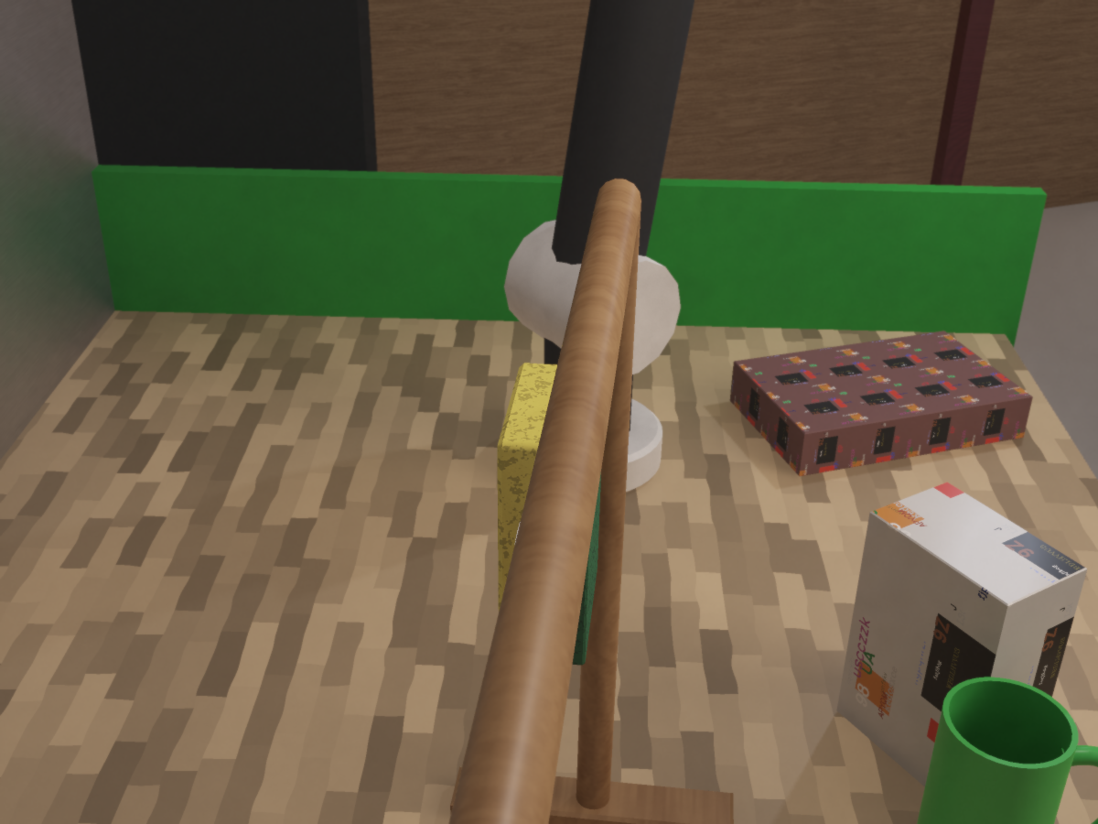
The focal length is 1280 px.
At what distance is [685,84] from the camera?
11.220ft

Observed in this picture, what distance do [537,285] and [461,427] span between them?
191mm

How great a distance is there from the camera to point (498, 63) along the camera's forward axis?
3203 mm

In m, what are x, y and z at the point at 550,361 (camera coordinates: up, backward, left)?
(0.040, -1.005, -0.001)

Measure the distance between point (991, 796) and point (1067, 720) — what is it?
2.32 inches

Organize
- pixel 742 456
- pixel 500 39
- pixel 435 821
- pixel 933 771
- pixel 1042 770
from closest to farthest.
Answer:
pixel 1042 770, pixel 933 771, pixel 435 821, pixel 742 456, pixel 500 39

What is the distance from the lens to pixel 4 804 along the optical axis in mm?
735

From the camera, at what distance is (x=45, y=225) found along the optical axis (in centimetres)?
113.3

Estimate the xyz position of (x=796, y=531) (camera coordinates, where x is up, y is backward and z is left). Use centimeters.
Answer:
(-9.2, -98.5, -19.1)

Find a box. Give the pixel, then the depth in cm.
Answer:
(949, 616), 70.2 cm

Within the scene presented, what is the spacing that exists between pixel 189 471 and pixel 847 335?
25.70 inches

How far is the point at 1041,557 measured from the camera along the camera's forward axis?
0.699m

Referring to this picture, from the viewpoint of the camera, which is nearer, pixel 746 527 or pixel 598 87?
pixel 598 87

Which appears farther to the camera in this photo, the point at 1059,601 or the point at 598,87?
the point at 598,87

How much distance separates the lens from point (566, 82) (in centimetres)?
329.4

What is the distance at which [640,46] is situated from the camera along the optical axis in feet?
2.902

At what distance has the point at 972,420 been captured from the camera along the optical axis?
1084 millimetres

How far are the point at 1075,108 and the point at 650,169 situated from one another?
11.394ft
